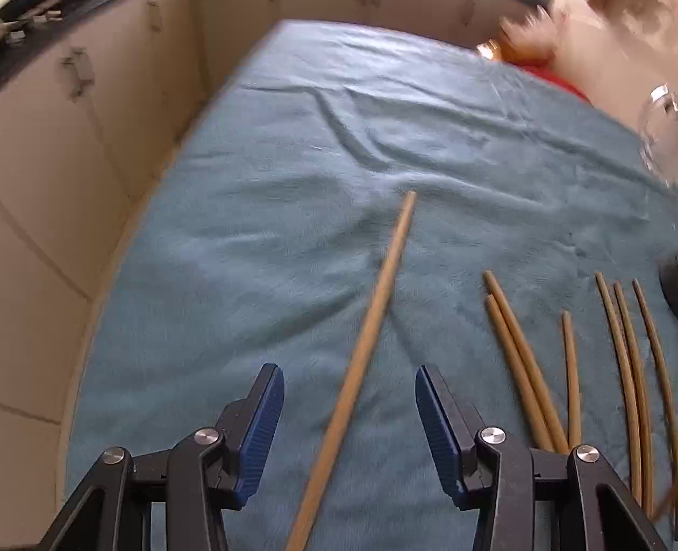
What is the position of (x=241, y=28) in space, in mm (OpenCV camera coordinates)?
(-426, -1057, 1075)

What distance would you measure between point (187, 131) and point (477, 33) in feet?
4.338

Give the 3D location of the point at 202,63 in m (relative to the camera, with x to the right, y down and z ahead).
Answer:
(-0.643, -0.992, 1.214)

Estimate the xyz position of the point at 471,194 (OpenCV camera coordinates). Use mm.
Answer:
(94, -59, 219)

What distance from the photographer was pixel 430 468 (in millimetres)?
129

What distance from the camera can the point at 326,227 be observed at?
0.621 feet

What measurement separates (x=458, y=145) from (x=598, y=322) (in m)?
0.178

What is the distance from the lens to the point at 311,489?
119mm

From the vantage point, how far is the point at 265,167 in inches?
8.25

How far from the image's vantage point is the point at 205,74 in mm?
1278

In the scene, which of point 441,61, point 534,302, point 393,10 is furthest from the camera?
point 393,10

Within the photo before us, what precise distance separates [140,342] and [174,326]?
21 mm

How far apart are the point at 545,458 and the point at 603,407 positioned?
142mm

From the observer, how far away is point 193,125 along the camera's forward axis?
4.384 ft

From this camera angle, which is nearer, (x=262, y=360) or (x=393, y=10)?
(x=262, y=360)

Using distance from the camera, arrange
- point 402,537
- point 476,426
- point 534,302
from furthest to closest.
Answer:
point 534,302 > point 402,537 > point 476,426

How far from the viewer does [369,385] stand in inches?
5.80

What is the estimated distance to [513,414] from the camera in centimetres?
14.4

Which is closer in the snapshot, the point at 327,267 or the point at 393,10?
the point at 327,267

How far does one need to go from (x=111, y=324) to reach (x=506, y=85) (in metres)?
0.479

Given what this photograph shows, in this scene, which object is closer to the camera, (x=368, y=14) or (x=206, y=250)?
(x=206, y=250)

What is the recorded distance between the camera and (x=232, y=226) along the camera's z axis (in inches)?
7.21

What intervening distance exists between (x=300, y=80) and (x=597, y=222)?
307mm
